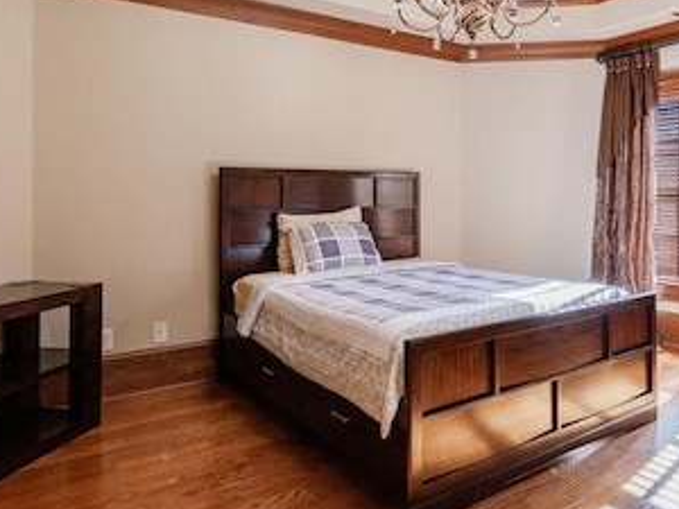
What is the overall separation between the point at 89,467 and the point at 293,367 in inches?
36.4

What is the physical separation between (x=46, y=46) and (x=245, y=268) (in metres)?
1.71

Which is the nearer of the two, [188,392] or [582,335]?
[582,335]

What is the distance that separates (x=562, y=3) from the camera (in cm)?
399

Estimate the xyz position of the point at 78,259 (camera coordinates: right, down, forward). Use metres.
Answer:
(-1.44, -0.02, 3.59)

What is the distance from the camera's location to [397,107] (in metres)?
4.51

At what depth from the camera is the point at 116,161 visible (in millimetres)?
3610

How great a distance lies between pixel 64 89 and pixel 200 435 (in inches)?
81.2

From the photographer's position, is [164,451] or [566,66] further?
[566,66]

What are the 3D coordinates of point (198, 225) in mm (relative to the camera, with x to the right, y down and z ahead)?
(-858, -223, 3853)

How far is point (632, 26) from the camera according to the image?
3770mm

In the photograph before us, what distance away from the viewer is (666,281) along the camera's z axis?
4.08 meters

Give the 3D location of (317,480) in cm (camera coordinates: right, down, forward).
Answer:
(-5, 92, 256)

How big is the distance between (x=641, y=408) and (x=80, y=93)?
3.54 meters

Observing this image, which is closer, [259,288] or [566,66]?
[259,288]

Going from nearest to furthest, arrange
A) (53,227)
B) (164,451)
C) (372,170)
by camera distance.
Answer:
(164,451) → (53,227) → (372,170)

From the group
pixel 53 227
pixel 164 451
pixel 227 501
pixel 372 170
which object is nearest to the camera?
pixel 227 501

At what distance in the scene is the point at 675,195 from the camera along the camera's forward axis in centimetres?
394

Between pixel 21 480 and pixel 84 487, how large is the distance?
294mm

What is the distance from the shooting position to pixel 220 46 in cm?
379

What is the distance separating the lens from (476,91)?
4.74 metres

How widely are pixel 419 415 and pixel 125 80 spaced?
2.68m

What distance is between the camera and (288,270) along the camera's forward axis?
12.4 feet
